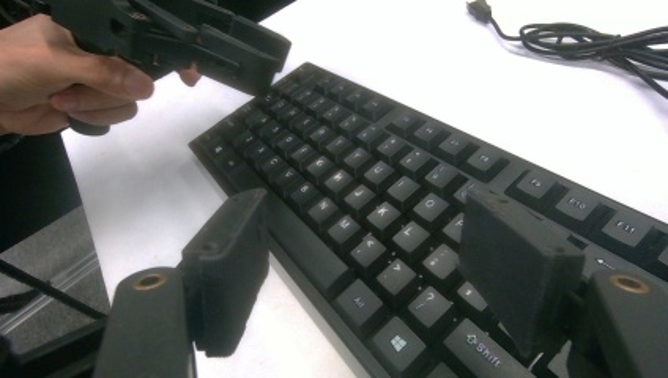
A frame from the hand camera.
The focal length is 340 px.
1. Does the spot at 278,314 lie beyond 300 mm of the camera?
No
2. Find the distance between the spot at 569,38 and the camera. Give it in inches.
10.2 in
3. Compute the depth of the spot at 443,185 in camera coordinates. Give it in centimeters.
17.6 cm
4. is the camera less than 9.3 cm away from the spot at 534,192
No
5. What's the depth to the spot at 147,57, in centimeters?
16.8 cm
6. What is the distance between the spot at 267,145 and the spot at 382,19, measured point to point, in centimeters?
21.8 cm
